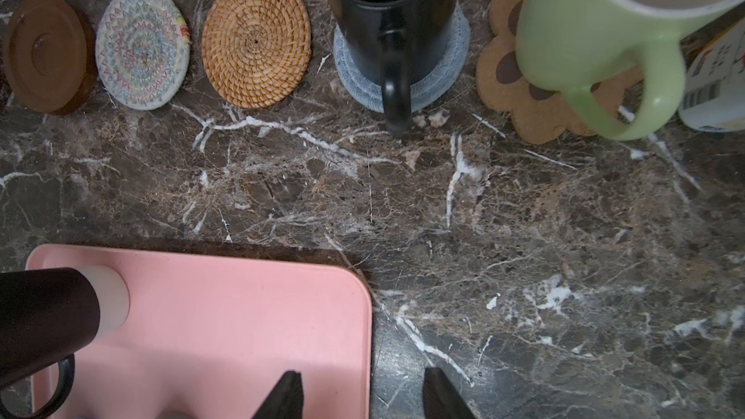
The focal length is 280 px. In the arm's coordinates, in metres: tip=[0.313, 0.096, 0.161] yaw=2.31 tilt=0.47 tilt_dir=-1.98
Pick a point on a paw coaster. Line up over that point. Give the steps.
Paw coaster: at (504, 76)
Spot straight below the gripper: (396, 280)
Error right in the picture ~ 0.082 m
Error up in the picture ~ 0.151 m
Picture right, in the arm's axes = (cos(yaw), sin(yaw)) = (cos(2.31), sin(2.31)) = (-0.674, 0.739)
Picture up, in the arm's axes = (-sin(yaw), cos(yaw)) = (-0.739, -0.674)
Move = error right * picture right + error up * picture up = 0.082 * (-0.674, 0.739) + 0.151 * (-0.739, -0.674) = (-0.167, -0.041) m
Goal = tip + move = (0.313, 0.096) + (-0.167, -0.041) = (0.146, 0.055) m
Distance to move = sqrt((-0.167)**2 + (-0.041)**2) = 0.172 m
Already lined up (within 0.02 m)? 0.172 >= 0.02, so no
